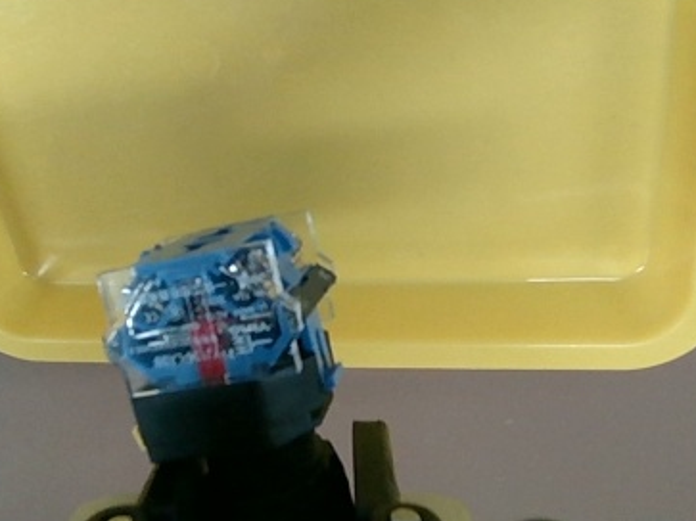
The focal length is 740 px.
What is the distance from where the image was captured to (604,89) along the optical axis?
26.6cm

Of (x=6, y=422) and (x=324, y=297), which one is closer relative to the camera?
(x=324, y=297)

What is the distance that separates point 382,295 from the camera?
32.8 centimetres

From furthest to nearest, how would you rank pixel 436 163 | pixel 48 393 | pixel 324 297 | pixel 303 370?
1. pixel 48 393
2. pixel 436 163
3. pixel 324 297
4. pixel 303 370

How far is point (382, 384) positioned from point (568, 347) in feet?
0.321

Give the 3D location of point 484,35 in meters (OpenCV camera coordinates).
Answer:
(0.049, -0.081, 0.260)

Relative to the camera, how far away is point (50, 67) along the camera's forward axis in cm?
29.1

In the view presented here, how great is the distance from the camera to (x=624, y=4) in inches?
9.77

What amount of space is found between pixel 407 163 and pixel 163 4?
0.367 feet

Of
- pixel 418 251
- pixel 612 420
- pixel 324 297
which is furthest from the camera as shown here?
pixel 612 420

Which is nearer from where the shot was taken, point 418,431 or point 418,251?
point 418,251

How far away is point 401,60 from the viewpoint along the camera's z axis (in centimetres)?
27.0

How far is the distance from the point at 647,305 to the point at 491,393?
8.9 centimetres

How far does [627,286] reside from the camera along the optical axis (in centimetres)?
30.9

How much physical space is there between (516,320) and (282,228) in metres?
0.191

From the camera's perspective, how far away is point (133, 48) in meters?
0.281

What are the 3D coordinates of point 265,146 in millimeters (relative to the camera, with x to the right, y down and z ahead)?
(-34, -47, 299)

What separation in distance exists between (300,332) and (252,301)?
0.010 metres

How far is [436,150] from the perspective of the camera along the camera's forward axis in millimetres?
290

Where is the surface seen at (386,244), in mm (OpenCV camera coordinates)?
(16, -7, 319)

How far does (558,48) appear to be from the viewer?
0.853 feet

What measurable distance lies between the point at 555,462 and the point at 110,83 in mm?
275

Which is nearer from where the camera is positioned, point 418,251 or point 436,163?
point 436,163
